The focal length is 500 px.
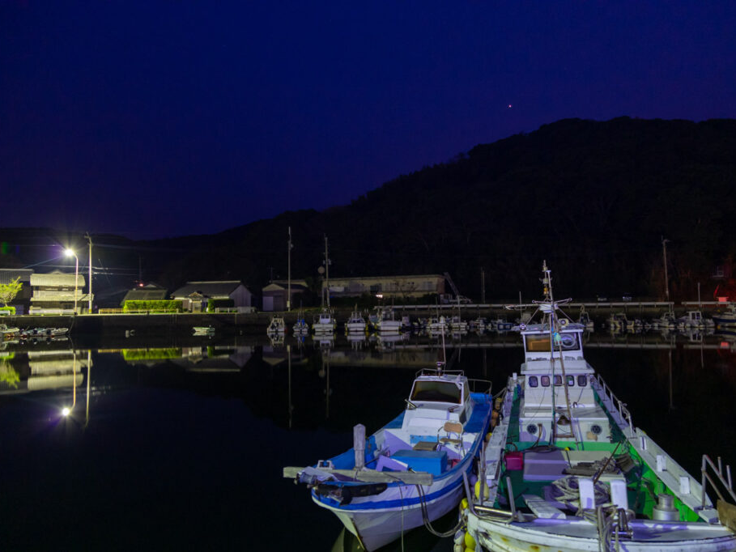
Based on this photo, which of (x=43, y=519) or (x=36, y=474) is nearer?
(x=43, y=519)

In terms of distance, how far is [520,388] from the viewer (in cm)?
1906

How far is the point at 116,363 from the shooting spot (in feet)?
118

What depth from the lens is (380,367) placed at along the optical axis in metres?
33.1

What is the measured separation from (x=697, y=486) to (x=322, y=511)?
6.93 metres

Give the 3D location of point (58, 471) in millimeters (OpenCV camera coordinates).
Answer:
(-8249, 5226, 13589)

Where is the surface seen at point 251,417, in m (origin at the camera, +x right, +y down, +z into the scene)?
(-4.55, 5.54, 19.80)

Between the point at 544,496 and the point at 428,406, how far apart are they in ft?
15.8

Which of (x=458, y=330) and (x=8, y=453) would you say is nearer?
(x=8, y=453)

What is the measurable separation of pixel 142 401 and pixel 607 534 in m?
21.6

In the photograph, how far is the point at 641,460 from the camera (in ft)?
33.8

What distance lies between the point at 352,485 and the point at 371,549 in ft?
4.54

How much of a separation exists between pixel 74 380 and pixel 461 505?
89.1ft

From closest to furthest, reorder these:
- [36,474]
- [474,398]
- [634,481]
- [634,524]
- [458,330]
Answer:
1. [634,524]
2. [634,481]
3. [36,474]
4. [474,398]
5. [458,330]

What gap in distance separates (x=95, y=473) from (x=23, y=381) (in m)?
19.6

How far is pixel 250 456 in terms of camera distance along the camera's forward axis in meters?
14.6

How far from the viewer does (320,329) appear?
61608mm

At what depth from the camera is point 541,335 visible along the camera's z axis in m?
16.2

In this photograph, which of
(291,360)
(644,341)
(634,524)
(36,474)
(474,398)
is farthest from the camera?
(644,341)

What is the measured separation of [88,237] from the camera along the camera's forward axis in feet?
196

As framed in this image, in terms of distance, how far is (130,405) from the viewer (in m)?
22.2

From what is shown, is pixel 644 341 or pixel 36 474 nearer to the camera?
pixel 36 474

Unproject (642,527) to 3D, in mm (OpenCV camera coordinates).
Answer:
(3505, 3210, 6364)
